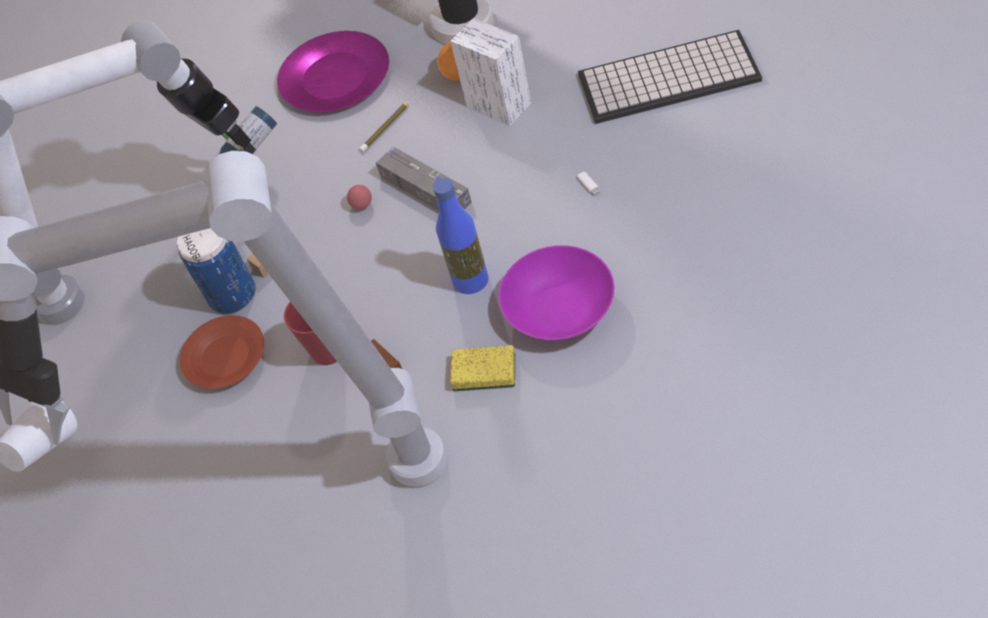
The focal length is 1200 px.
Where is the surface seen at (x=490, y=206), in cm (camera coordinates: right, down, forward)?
(-0.6, -17.3, 203.6)

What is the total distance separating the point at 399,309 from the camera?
76.37 inches

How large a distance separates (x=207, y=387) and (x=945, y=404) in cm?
110.4

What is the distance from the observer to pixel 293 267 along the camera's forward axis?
1342 millimetres

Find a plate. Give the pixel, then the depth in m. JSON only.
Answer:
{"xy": [221, 351], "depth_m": 1.943}

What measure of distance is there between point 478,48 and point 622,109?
0.901 feet

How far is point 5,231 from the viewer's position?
133.6 centimetres

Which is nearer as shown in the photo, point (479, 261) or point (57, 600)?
point (57, 600)

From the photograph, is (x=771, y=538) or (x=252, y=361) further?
(x=252, y=361)

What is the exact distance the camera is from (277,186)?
2.145 meters

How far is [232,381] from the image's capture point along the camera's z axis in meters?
1.889

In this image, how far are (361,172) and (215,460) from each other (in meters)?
0.593

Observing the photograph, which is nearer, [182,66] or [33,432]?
[33,432]

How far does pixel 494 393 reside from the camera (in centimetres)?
181.7

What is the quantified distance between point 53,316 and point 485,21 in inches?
37.22

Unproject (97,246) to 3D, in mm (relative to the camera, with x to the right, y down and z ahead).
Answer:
(-428, -68, 1297)

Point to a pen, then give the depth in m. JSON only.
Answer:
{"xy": [384, 127], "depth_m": 2.176}

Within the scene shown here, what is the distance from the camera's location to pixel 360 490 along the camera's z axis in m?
1.758

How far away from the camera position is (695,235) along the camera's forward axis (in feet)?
6.333
